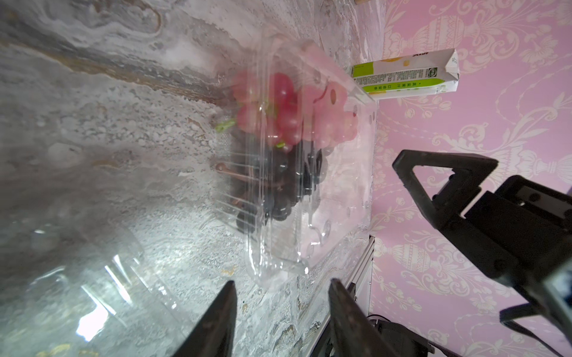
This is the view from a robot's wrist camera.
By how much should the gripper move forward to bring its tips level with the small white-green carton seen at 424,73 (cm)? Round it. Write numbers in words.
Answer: twenty-five centimetres
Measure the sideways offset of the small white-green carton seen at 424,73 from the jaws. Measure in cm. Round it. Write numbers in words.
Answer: right: twenty centimetres
